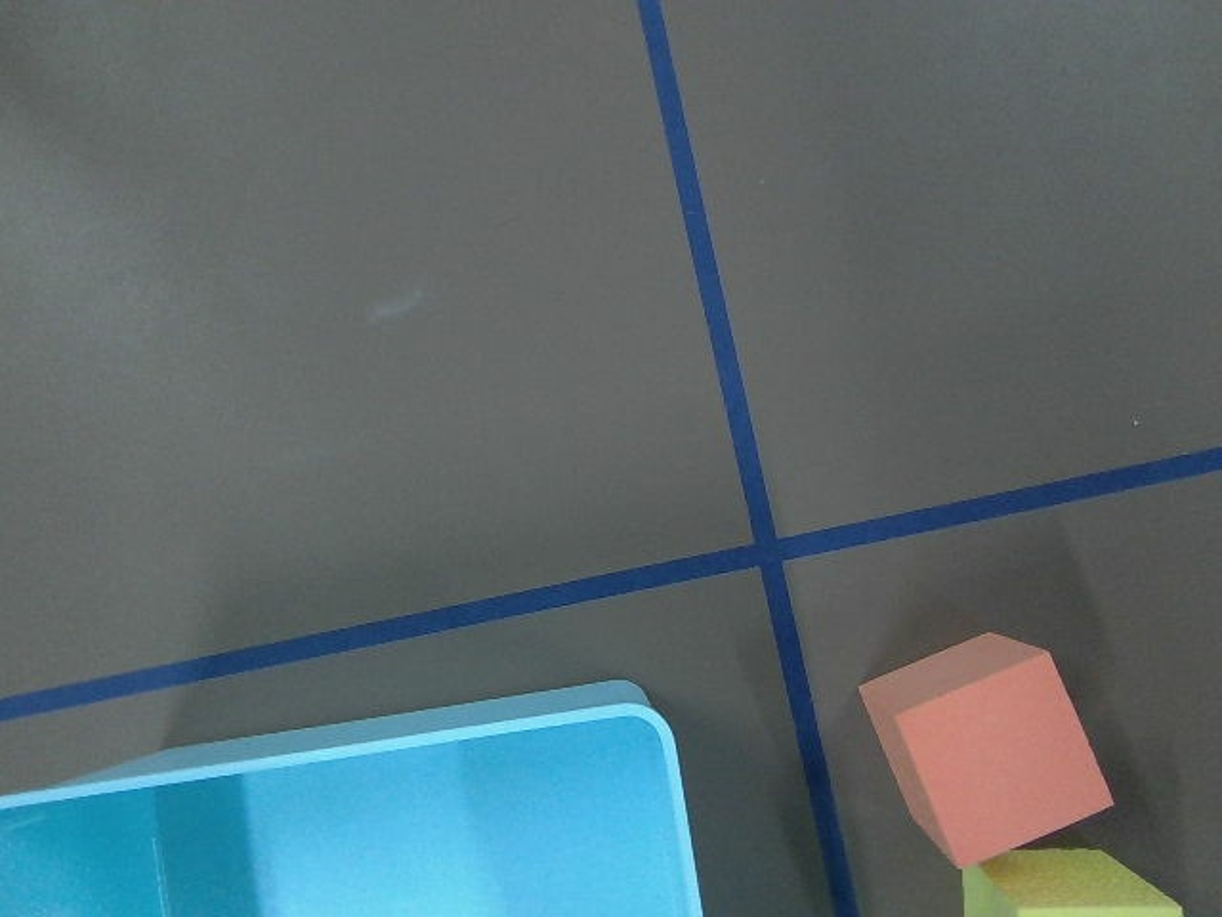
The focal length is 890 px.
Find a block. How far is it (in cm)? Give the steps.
Pixel: (978, 726)
Opposite edges: (945, 649), (1026, 841)
Apparent size = sqrt((1026 - 945)**2 + (841 - 649)**2) = 208 px
Physical size ~ 8.0 cm
Distance = focal length * physical size / apparent size = 890 * 8.0 / 208 = 34.2 cm
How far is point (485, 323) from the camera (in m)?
0.405
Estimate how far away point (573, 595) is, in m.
0.397
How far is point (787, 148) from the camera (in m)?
0.404
